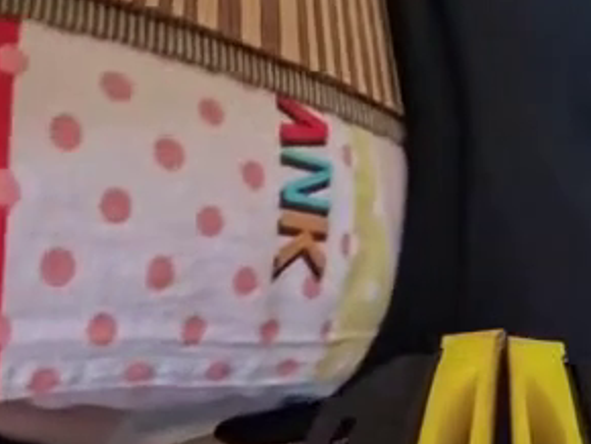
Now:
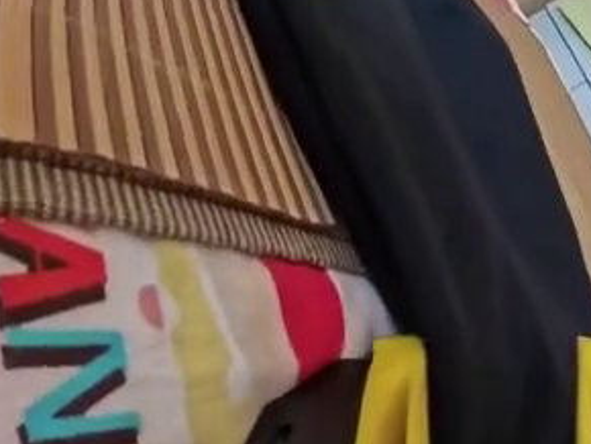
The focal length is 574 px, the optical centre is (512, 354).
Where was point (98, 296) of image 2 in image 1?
[323, 143]
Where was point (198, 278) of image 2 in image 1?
[371, 147]
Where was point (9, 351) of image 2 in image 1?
[282, 156]
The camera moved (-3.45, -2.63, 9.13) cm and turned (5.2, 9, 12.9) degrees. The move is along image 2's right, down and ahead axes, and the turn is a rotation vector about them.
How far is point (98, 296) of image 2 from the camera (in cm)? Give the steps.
Same point in image 1: (323, 143)
Lens distortion: too large to triangulate
Depth by eye ≈ 8.2 cm
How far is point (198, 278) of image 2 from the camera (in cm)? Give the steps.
Same point in image 1: (371, 147)
Lens distortion: too large to triangulate
Depth by eye ≈ 10.6 cm
